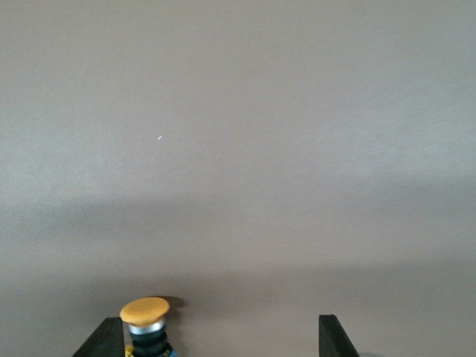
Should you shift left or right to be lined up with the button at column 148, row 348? Left, no doubt.
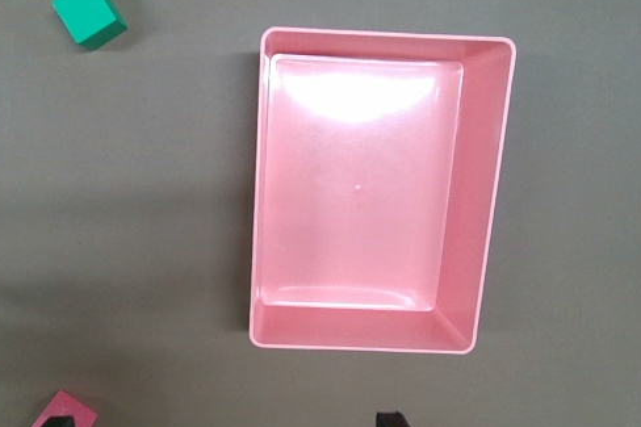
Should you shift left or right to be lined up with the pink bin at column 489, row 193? Right, no doubt.
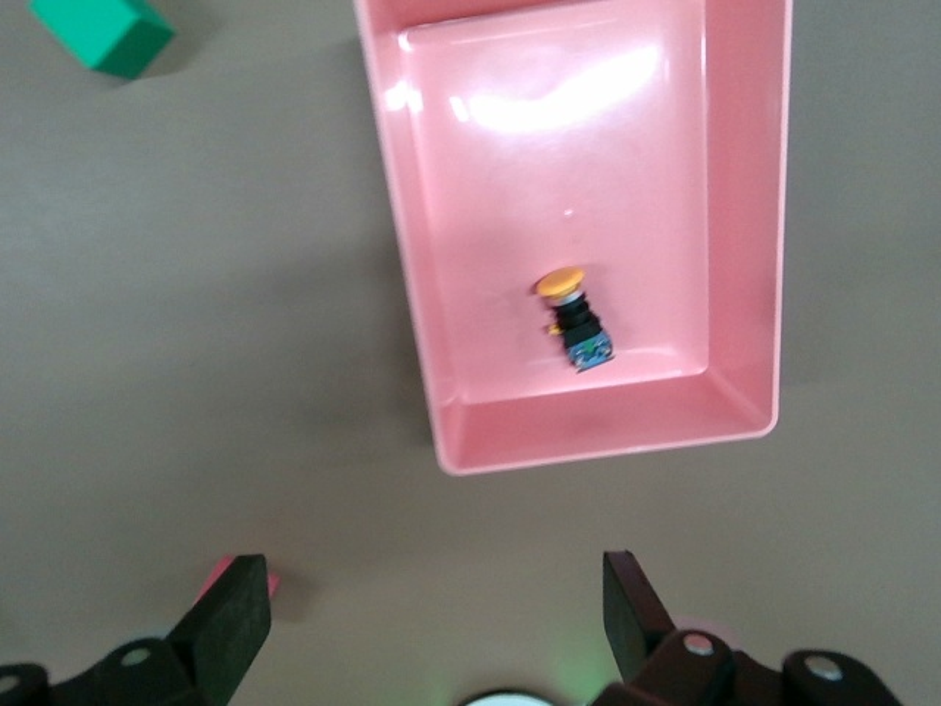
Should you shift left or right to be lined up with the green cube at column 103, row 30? Left, no doubt.
